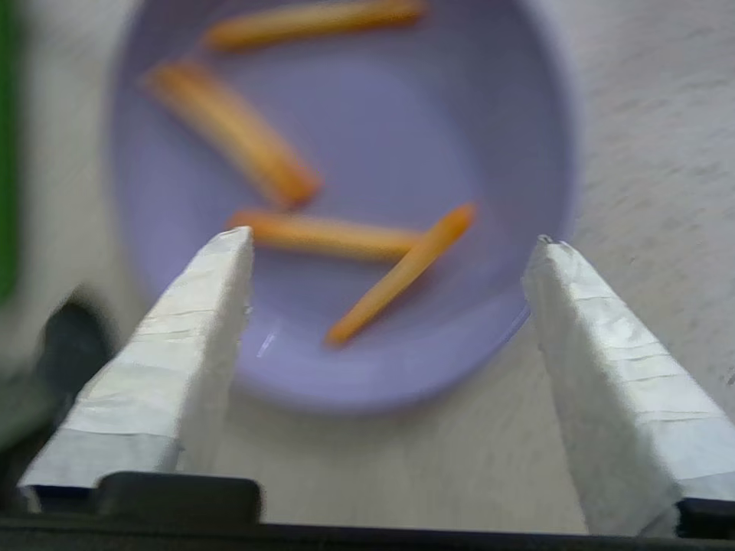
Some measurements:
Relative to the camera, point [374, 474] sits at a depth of 10.0 in.
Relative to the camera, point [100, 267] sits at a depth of 10.6 in.
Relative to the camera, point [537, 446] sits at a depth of 9.0 in.
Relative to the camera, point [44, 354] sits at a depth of 10.4 in.
